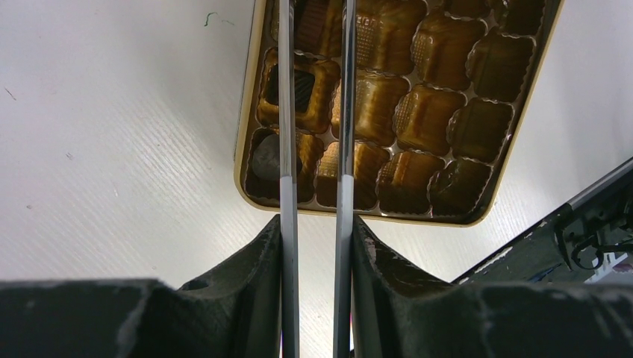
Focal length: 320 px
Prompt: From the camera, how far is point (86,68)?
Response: About 0.191 m from the camera.

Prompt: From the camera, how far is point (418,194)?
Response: About 0.225 m from the camera.

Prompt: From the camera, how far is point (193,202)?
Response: About 0.232 m from the camera.

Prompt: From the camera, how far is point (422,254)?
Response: About 0.302 m from the camera.

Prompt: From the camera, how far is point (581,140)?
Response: About 0.313 m from the camera.

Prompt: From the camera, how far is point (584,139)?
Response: About 0.314 m from the camera.

